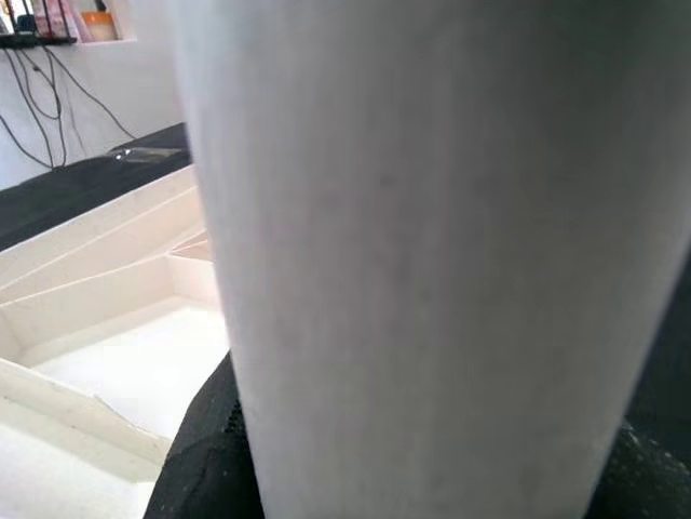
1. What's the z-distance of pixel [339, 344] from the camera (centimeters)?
5.0 cm from the camera.
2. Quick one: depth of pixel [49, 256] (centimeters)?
It's about 27.3 cm away.
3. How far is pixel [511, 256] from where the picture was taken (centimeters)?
4.6 cm, roughly.
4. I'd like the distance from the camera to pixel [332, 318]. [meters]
It's about 0.049 m away.
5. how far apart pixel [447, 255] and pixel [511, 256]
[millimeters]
roughly 7 mm
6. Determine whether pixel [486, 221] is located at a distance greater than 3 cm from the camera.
Yes
